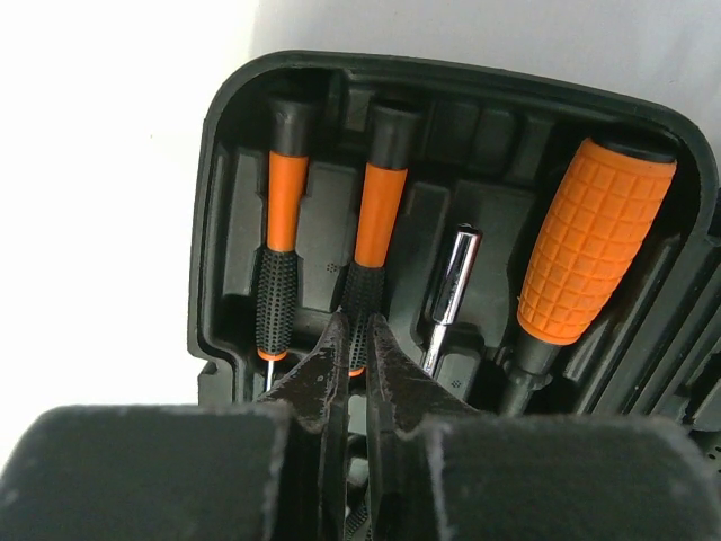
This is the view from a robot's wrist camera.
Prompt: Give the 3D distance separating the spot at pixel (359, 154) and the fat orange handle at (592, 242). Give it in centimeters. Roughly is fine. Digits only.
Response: 7

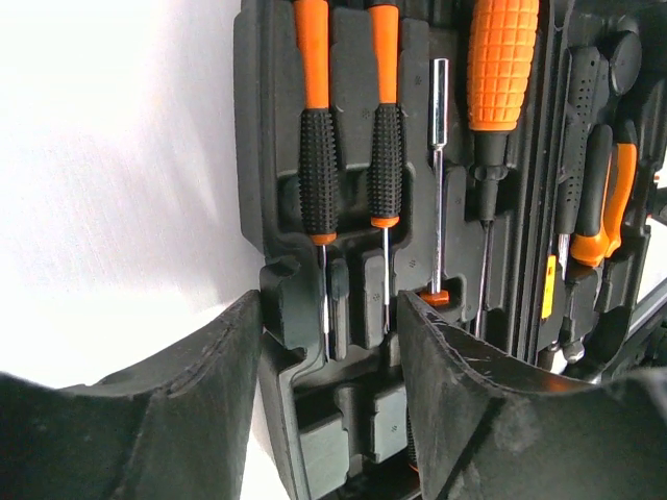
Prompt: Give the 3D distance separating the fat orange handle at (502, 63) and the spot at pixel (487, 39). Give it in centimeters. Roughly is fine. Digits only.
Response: 1

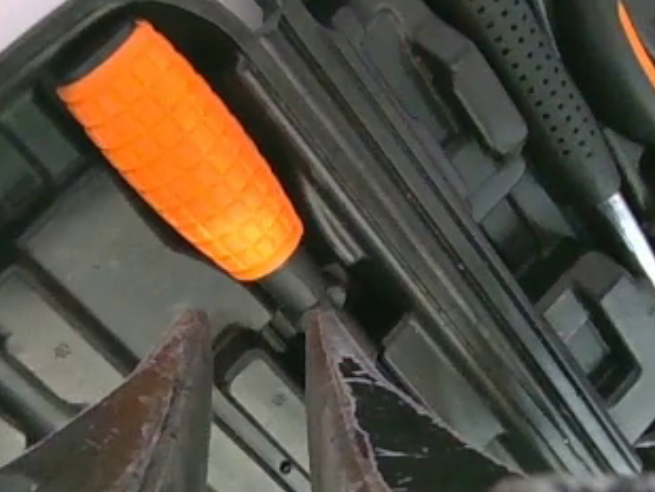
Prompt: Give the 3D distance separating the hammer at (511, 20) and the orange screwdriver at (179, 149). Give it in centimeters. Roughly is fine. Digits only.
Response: 10

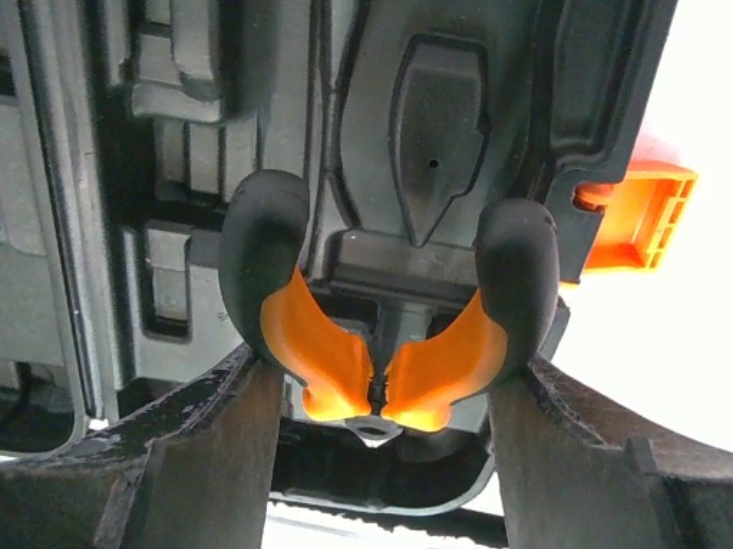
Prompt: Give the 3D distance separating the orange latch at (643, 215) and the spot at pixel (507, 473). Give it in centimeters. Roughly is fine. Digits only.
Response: 11

